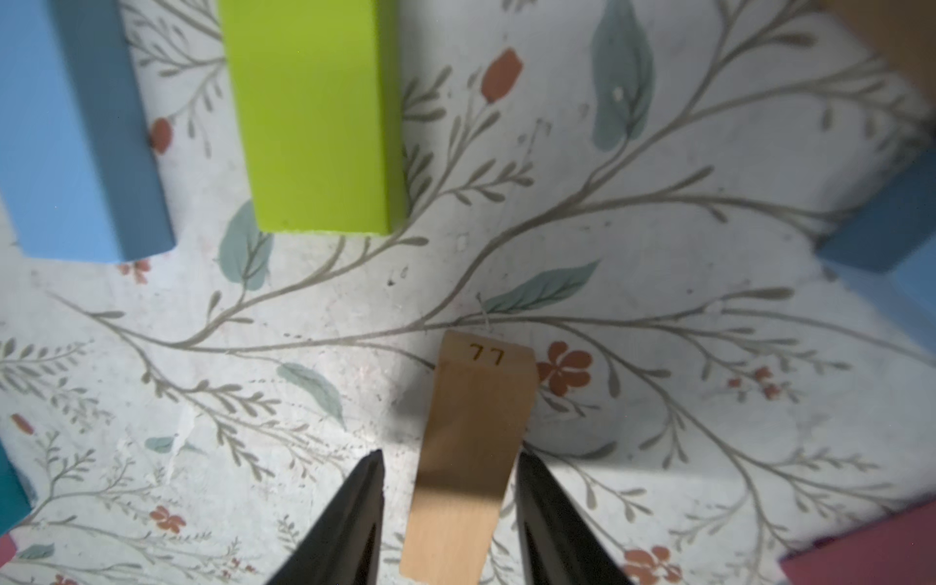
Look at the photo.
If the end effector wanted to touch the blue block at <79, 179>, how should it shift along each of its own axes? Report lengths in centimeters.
left: 8.5 cm, up: 7.5 cm, forward: 1.2 cm
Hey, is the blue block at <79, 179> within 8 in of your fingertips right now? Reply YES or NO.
YES
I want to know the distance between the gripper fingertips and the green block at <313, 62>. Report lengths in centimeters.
9.9 cm
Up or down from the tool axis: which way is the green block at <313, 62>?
up
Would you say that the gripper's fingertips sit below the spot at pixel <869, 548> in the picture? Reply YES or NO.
NO
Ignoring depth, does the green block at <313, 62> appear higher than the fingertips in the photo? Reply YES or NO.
YES
